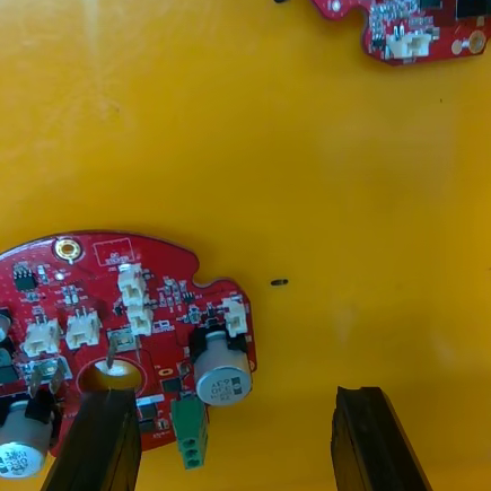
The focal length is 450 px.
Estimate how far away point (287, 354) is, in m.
0.154
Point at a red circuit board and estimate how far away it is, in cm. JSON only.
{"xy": [176, 306], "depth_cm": 13.0}
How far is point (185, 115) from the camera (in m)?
0.125
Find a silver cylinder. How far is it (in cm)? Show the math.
Location: (219, 374)
Edge pixels: (216, 332), (226, 405)
Span in the image = sqrt((226 - 216)^2 + (405 - 332)^2) = 74 px
True span: about 2.0 cm
Distance from the camera = focal length * true span / span in the image = 450 * 2.0 / 74 = 12.2 cm
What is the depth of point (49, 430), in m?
0.132
